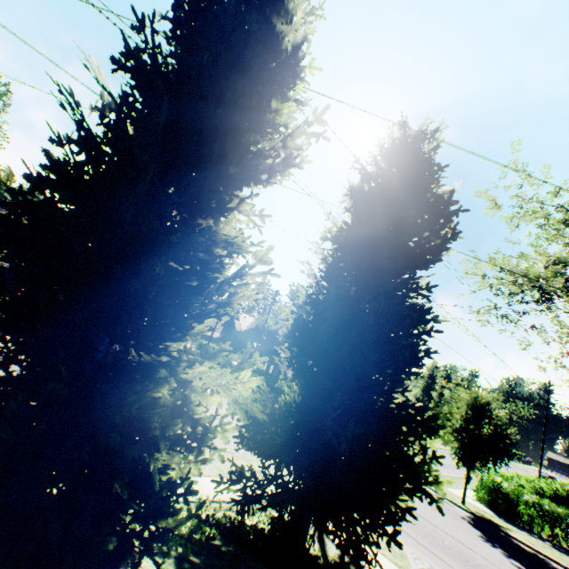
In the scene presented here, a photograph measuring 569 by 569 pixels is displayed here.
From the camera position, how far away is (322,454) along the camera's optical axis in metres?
5.96

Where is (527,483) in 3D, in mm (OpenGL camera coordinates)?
(17655, -14427, -20656)

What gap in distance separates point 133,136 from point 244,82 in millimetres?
1768

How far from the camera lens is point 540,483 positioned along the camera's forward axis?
76.6 ft

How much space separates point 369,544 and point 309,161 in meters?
6.95

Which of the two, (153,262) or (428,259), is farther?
(428,259)

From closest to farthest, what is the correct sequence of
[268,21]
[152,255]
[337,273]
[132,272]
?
[152,255] → [132,272] → [268,21] → [337,273]

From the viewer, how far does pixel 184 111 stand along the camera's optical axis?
4250mm

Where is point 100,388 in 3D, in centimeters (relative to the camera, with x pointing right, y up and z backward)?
(-208, -117, -323)

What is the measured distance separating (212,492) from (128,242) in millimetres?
7115

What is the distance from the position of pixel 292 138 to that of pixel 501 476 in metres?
24.9

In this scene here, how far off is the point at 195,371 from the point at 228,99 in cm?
394

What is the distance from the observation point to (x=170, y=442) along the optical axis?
415cm

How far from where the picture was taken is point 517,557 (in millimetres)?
11070

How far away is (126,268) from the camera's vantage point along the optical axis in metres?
3.74

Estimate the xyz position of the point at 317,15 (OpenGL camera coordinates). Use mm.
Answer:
(721, 5820, -6156)

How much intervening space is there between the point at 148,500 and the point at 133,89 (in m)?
5.27

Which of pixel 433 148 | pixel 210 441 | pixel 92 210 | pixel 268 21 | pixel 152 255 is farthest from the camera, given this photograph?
pixel 433 148

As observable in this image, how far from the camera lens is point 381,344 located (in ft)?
23.9

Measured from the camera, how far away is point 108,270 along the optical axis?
322 cm

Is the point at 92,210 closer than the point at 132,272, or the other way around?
the point at 132,272

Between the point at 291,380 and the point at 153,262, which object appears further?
the point at 291,380

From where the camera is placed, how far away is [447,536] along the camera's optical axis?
10.6 meters
